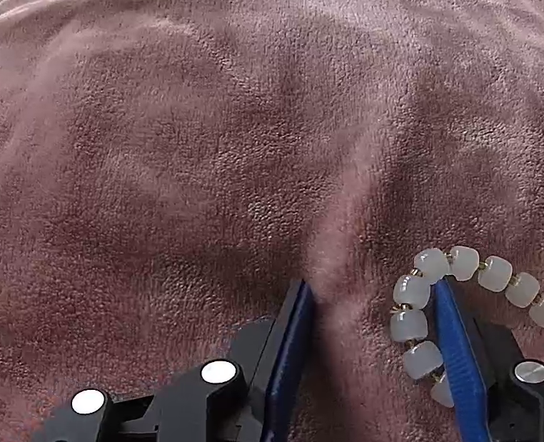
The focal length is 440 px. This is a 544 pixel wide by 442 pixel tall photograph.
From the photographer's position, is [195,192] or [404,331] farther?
[195,192]

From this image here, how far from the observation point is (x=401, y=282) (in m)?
0.115

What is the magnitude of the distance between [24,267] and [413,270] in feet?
0.383

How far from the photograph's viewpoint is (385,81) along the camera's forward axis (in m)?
0.155

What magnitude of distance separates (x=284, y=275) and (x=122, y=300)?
0.046 m

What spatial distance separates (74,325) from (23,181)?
59 mm

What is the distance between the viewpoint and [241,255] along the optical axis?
0.122 metres

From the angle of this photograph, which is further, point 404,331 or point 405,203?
point 405,203

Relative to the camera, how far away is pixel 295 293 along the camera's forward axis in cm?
11.0

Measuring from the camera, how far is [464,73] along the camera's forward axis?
0.526ft

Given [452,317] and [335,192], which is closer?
[452,317]

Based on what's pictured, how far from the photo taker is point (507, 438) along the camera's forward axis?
0.199 feet

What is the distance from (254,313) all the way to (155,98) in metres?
0.090

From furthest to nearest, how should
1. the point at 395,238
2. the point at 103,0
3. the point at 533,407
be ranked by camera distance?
the point at 103,0 → the point at 395,238 → the point at 533,407

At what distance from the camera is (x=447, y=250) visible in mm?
121

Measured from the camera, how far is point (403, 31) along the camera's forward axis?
17.4cm

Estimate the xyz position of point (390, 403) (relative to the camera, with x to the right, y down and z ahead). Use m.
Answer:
(0.027, 0.045, 0.099)

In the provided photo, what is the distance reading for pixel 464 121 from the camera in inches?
5.80

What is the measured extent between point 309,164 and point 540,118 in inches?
3.80

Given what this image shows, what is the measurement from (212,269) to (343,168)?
5.1 centimetres

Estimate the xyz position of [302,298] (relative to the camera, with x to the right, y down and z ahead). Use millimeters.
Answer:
(7, 19, 109)

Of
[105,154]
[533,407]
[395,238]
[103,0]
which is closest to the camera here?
[533,407]

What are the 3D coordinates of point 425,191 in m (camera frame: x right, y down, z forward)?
(0.048, -0.009, 0.130)
